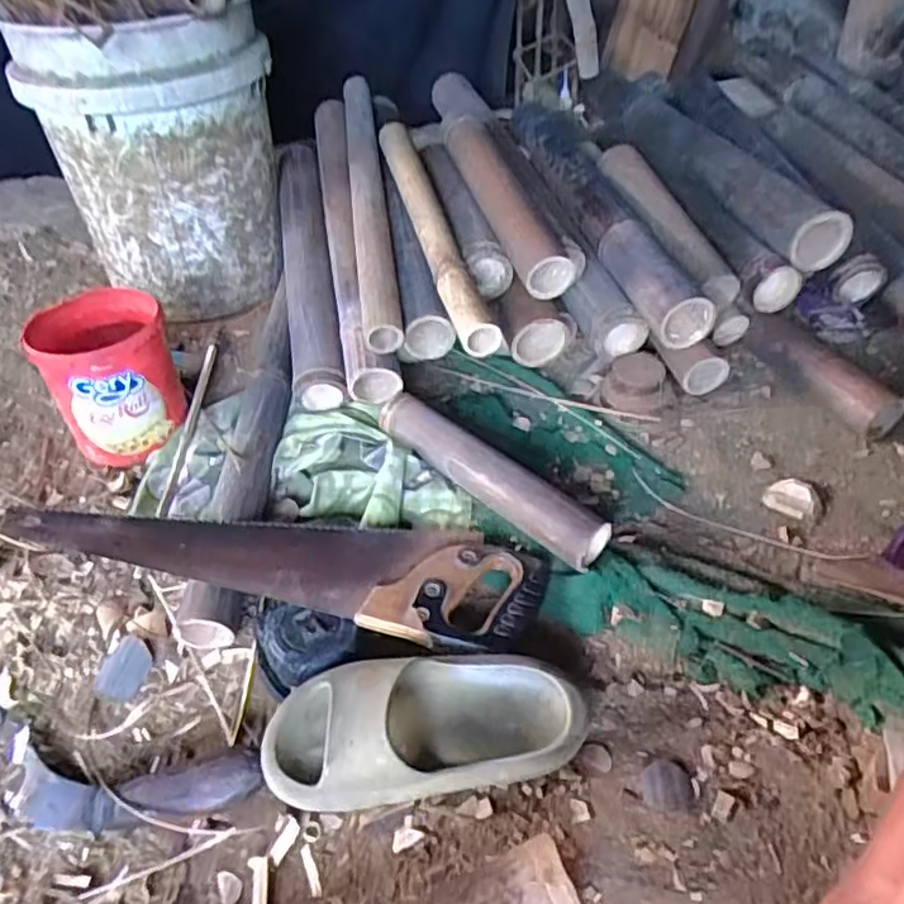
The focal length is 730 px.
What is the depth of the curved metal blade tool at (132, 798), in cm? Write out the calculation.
Opposite edges: (18, 789), (258, 791)
True span parallel to the image plane ≈ 19.0 cm
Apparent span = √((258 - 18)² + (791 - 789)²) = 240 px
Distance from the camera = focal length × true span / apparent span = 730 × 19.0 / 240 = 57.8 cm
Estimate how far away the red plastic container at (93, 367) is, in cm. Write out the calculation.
Opposite edges: (74, 295), (146, 459)
True span parallel to the image plane ≈ 20.6 cm
Apparent span = √((146 - 74)² + (459 - 295)²) = 179 px
Distance from the camera = focal length × true span / apparent span = 730 × 20.6 / 179 = 84.0 cm
